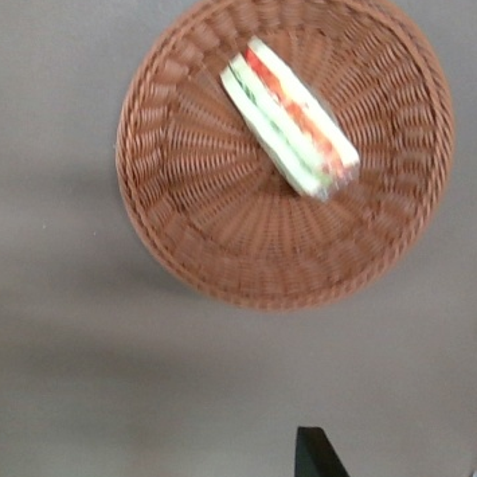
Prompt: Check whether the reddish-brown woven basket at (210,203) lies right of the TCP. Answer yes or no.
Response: yes

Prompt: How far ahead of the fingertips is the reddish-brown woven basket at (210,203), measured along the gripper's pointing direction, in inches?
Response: 14.4 in or so.

